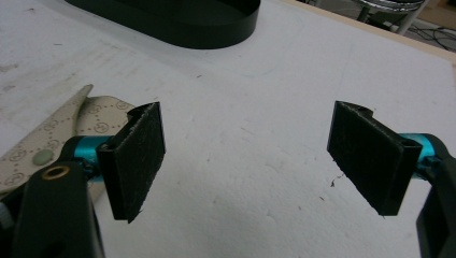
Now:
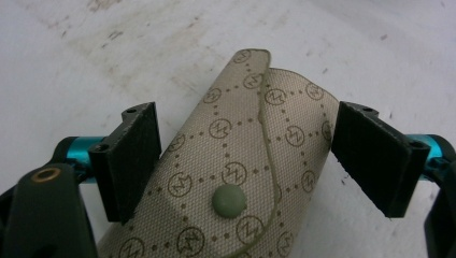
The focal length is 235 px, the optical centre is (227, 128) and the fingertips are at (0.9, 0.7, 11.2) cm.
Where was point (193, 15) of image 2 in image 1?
[71, 72]
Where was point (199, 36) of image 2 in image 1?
[73, 84]
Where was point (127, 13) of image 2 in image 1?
[21, 74]
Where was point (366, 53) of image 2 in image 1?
[185, 86]
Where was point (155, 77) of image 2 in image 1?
[35, 112]
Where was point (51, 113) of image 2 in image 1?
out of view
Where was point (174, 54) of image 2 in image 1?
[52, 96]
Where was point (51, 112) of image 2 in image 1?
out of view
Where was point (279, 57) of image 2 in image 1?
[125, 93]
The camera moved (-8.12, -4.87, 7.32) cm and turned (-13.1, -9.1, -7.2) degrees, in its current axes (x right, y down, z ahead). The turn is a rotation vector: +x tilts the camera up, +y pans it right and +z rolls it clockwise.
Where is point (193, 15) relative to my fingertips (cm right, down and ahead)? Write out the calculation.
In image 1: (71, 72)
Lens distortion: small
With the camera's turn undone = (71, 72) rotated by (13.1, 9.1, 7.2) degrees = (120, 1)
Parallax in x = 120 - 193 = -73 px
Pixels from centre = 120 - 227 = -107 px
Depth = (focal length * move right - pixels from centre * move ahead) / parallax = (235 * (-8.12) - (-107) * 7.32) / (-73) = (-1908.2 - (-783.24)) / (-73) = -1124.96 / (-73) = 15.4 cm
Right of the camera = (x - centre x) * depth / focal length = (193 - 227) * 15.4 / 235 = -2.2 cm
Down from the camera = (y - centre y) * depth / focal length = (15 - 128) * 15.4 / 235 = -7.4 cm
From the fingertips = (right, down, depth) - fingertips = (-2.2, -7.4, 15.4) - (0.9, 0.7, 11.2) = (-3.1, -8.1, 4.2) cm
Between the fingers? no
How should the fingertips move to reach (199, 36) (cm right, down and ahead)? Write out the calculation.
In image 1: (73, 84)
Lens distortion: small
With the camera's turn undone = (73, 84) rotated by (13.1, 9.1, 7.2) degrees = (122, 14)
Parallax in x = 122 - 199 = -77 px
Pixels from centre = 122 - 227 = -105 px
Depth = (focal length * move right - pixels from centre * move ahead) / parallax = (235 * (-8.12) - (-105) * 7.32) / (-77) = (-1908.2 - (-768.6)) / (-77) = -1139.6 / (-77) = 14.8 cm
Right of the camera = (x - centre x) * depth / focal length = (199 - 227) * 14.8 / 235 = -1.8 cm
Down from the camera = (y - centre y) * depth / focal length = (36 - 128) * 14.8 / 235 = -5.8 cm
From the fingertips = (right, down, depth) - fingertips = (-1.8, -5.8, 14.8) - (0.9, 0.7, 11.2) = (-2.7, -6.5, 3.6) cm
Between the fingers? no
